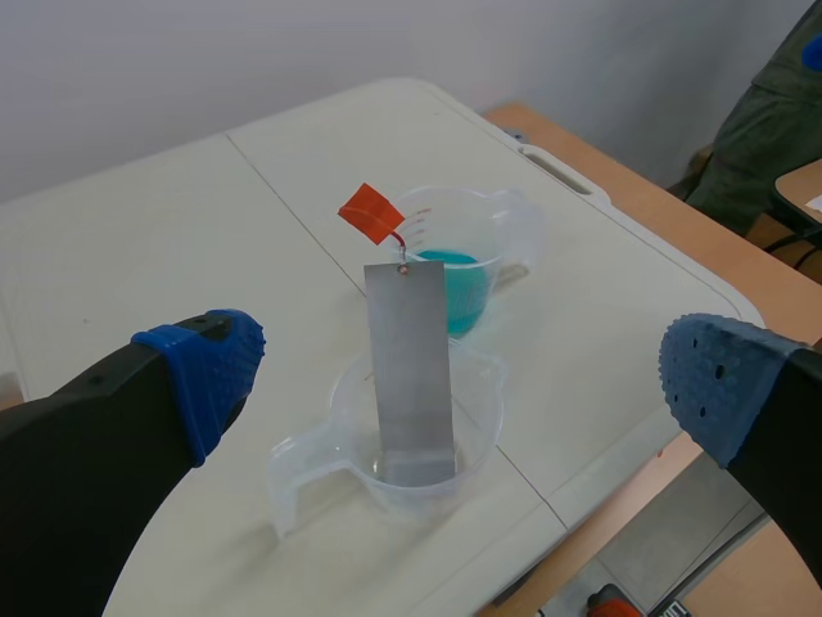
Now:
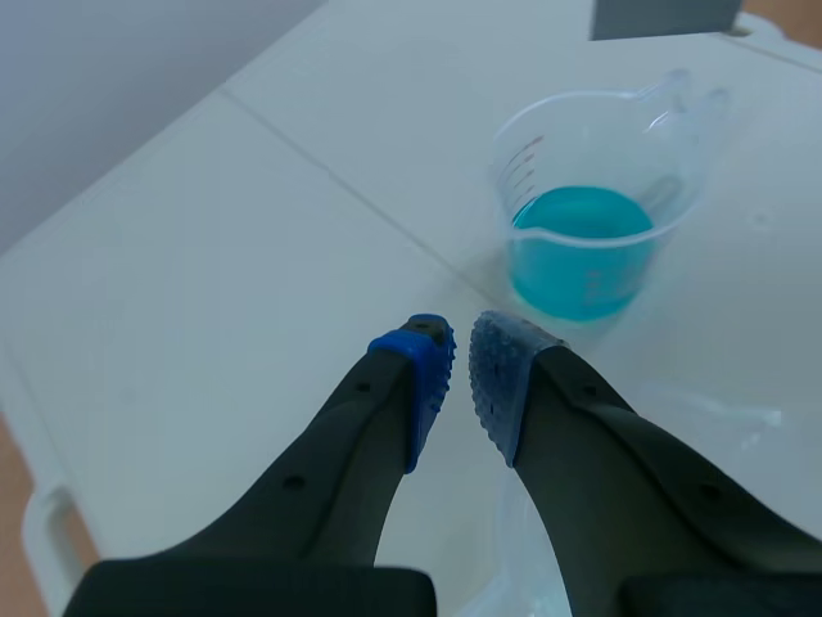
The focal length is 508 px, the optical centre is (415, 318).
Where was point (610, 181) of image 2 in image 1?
[469, 249]
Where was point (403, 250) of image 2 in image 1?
[326, 267]
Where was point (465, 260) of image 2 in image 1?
[366, 282]
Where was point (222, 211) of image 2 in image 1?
[199, 215]
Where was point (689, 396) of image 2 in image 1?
[487, 387]
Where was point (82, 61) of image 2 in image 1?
[116, 87]
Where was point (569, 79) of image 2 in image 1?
[467, 188]
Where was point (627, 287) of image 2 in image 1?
[462, 311]
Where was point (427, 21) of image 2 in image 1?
[384, 129]
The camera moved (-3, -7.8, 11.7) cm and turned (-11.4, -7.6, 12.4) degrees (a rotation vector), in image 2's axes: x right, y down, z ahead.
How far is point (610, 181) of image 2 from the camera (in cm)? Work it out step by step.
Same point in image 1: (469, 249)
Lens distortion: small
Without the rotation = (469, 249) rotated by (11.4, 7.6, -12.4) degrees = (514, 121)
Parallax in x = 514 - 610 = -96 px
Pixels from centre = 514 - 415 = 99 px
Depth = (focal length * move right - pixels from centre * move ahead) / parallax = (508 * (-3) - 99 * 11.7) / (-96) = (-1524 - 1158.3) / (-96) = -2682.3 / (-96) = 27.9 cm
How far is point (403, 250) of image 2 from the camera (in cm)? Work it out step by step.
Same point in image 1: (326, 267)
Lens distortion: small
Without the rotation = (326, 267) rotated by (11.4, 7.6, -12.4) degrees = (372, 178)
Parallax in y = 178 - 250 = -72 px
Pixels from centre = 178 - 318 = -140 px
Depth = (focal length * move down - pixels from centre * move ahead) / parallax = (508 * (-7.8) - (-140) * 11.7) / (-72) = (-3962.4 - (-1638)) / (-72) = -2324.4 / (-72) = 32.3 cm
